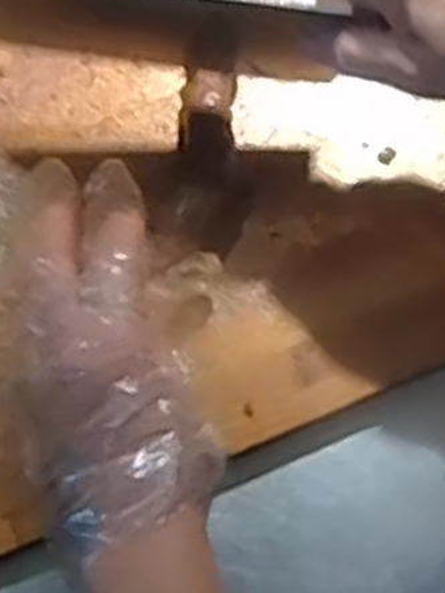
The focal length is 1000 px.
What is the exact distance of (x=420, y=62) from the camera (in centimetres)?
34.5

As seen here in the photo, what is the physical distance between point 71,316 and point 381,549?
18.3 cm

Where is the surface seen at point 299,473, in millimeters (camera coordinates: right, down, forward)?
(35, 81, 465)

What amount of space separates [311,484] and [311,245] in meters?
0.110

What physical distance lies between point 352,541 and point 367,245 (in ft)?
0.440

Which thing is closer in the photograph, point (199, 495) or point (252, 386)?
point (199, 495)

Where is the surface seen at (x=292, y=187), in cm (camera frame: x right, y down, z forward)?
(3.3, -5.2, 47.0)

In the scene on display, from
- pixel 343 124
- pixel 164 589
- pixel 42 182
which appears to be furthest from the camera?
pixel 343 124

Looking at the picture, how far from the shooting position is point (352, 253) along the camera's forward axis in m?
0.464

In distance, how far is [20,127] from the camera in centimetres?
47.8

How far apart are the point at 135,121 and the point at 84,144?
2.7cm

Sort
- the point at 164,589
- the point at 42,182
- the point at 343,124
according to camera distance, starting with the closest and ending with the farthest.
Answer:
the point at 164,589
the point at 42,182
the point at 343,124

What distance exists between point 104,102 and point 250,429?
0.563 feet

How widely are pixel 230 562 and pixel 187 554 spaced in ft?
0.268

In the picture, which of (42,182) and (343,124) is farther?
(343,124)

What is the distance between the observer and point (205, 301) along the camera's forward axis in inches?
17.89

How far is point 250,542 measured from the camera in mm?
455

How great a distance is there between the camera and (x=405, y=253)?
464 mm

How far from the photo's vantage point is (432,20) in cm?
33.7

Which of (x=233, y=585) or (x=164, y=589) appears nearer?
(x=164, y=589)

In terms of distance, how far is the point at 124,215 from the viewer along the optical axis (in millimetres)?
419

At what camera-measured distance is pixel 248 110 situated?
1.573 feet

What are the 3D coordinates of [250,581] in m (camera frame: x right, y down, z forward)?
(0.013, 0.125, 0.451)
